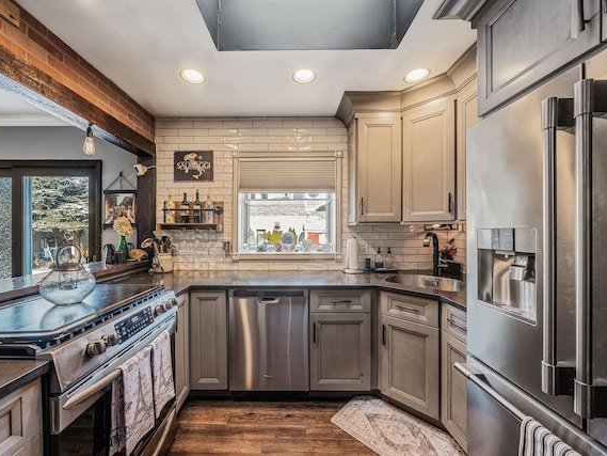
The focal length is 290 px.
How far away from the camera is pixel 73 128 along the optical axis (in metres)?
3.02

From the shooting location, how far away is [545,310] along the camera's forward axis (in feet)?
2.64

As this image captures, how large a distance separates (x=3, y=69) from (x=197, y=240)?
1.85 m

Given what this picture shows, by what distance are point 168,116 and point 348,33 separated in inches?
74.9

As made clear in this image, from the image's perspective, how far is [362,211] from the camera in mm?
2544

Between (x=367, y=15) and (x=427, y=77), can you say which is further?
(x=427, y=77)

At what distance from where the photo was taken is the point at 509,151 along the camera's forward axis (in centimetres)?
99

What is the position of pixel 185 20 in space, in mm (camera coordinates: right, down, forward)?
(-638, -1107, 1540)

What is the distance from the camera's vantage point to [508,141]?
998 millimetres

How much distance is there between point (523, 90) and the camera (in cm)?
100

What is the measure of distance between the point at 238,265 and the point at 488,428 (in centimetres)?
226

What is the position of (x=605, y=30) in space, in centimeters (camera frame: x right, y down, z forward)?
(74, -48, 74)

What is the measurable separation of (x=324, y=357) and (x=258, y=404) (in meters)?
0.62

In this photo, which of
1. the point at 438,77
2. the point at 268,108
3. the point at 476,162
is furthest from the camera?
the point at 268,108

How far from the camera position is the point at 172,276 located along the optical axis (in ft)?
8.42

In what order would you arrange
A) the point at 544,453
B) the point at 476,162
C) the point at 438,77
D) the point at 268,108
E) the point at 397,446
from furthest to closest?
the point at 268,108 > the point at 438,77 > the point at 397,446 > the point at 476,162 > the point at 544,453

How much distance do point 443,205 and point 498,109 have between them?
47.0 inches

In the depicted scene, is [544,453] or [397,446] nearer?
[544,453]

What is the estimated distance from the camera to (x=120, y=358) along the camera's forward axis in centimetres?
120

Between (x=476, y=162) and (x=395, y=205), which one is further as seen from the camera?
(x=395, y=205)

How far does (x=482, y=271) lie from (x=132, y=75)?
2465mm

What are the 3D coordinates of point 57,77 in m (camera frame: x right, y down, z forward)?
(-1.41, -0.86, 1.62)

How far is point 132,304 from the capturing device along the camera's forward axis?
1.41 meters
